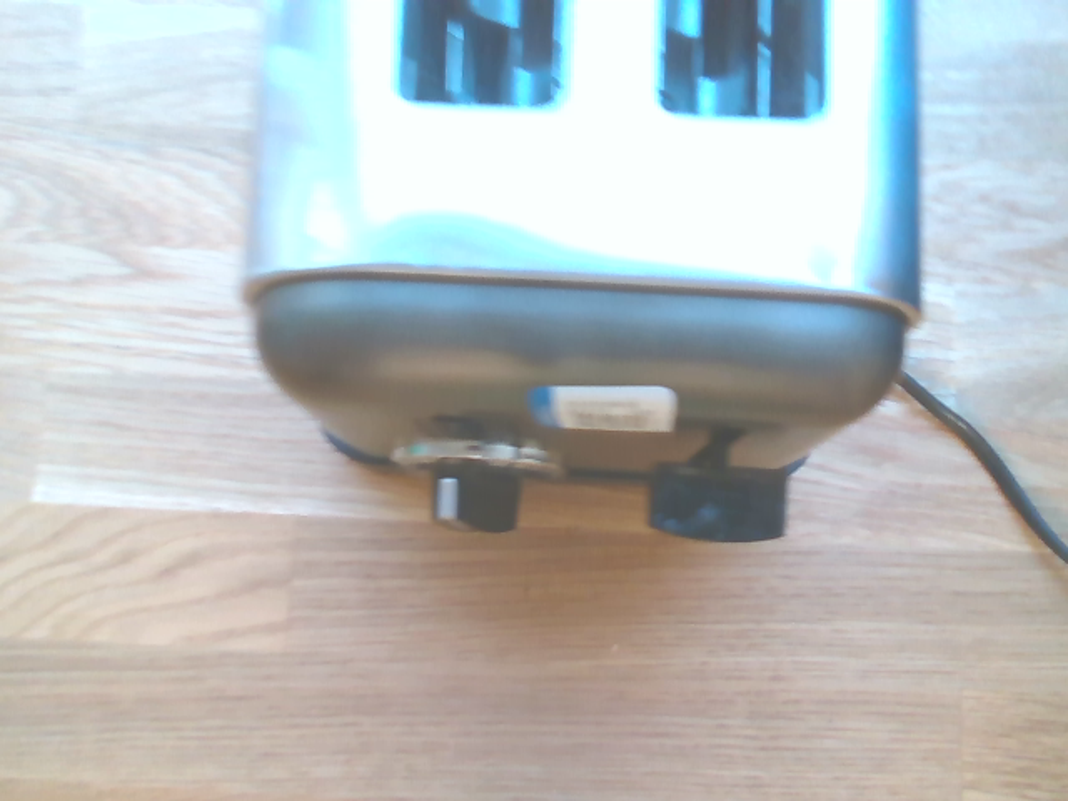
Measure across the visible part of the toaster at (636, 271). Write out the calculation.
Physical span ≈ 14.6 cm
Endpoints: (247, 271), (918, 271)
Apparent span = 918 − 247 = 671 px
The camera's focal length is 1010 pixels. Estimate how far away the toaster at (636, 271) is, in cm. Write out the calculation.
Distance = focal length × physical span ÷ apparent span = 1010 × 14.6 ÷ 671 = 22.0 cm
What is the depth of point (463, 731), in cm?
37.1
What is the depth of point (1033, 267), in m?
0.395
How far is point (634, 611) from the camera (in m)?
0.376
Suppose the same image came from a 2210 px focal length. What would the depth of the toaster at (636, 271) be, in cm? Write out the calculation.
Distance = focal length × physical span ÷ apparent span = 2210 × 14.6 ÷ 671 = 48.1 cm
